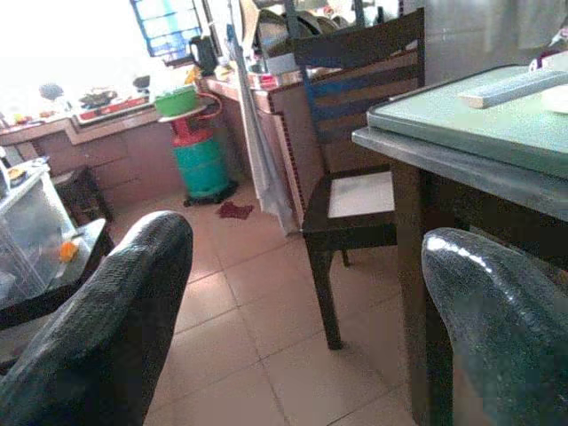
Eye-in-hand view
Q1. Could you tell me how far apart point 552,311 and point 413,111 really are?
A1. approximately 0.464 m

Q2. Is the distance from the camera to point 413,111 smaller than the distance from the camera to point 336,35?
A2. yes

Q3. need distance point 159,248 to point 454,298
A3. approximately 0.069 m

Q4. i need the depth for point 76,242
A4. approximately 1.090 m

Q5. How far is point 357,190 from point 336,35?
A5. approximately 0.456 m

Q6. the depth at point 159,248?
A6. approximately 0.079 m

